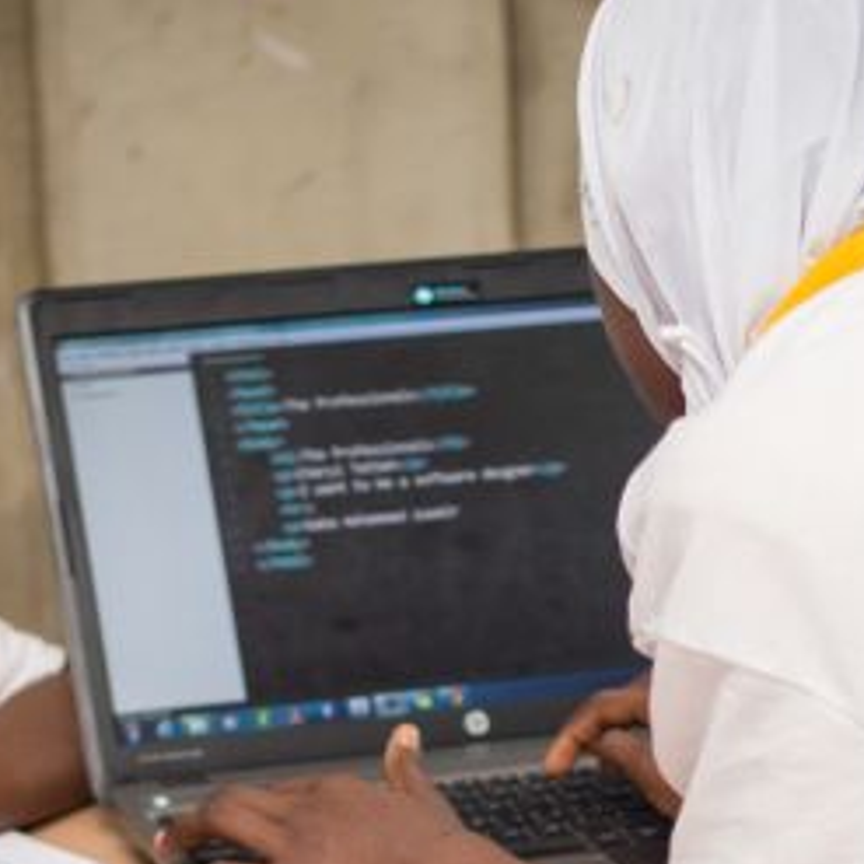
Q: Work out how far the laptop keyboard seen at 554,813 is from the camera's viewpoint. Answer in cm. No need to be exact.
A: That's 207 cm.
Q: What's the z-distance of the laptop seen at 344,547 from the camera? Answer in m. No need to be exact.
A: Around 2.14 m.
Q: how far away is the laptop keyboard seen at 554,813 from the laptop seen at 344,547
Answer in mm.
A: About 185 mm apart.
